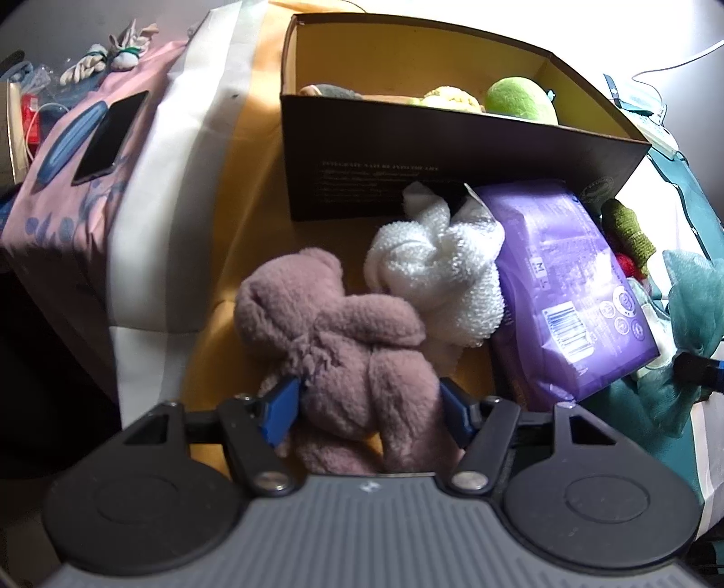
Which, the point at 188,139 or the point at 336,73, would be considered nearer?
the point at 188,139

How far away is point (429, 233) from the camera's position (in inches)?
7.37

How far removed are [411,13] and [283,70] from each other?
0.417 meters

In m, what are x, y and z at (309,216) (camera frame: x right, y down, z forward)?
(-0.049, -0.064, 0.248)

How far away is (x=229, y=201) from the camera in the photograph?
0.913 feet

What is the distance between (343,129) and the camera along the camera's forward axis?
0.175 meters

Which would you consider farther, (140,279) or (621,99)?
(621,99)

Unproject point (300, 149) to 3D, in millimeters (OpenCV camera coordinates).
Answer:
(-45, -93, 188)

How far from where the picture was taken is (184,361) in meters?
0.239

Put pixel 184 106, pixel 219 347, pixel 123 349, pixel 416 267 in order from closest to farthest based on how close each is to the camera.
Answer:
1. pixel 416 267
2. pixel 219 347
3. pixel 123 349
4. pixel 184 106

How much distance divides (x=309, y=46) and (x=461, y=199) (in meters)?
0.246

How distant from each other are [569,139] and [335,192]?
0.173 m

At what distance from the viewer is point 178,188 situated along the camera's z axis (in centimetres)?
26.6

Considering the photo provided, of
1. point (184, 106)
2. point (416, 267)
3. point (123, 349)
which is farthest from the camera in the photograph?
point (184, 106)

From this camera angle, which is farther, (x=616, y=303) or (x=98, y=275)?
(x=98, y=275)

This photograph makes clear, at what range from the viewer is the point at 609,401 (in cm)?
20.4

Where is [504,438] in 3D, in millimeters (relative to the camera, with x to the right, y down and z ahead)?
(33, 35, 76)

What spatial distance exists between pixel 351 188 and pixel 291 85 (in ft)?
0.453

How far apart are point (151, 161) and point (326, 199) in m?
0.182

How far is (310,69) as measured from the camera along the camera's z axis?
0.306 metres

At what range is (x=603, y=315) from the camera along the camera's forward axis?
173 millimetres

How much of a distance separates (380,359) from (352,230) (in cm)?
14.3

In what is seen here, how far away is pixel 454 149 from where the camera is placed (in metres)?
0.192
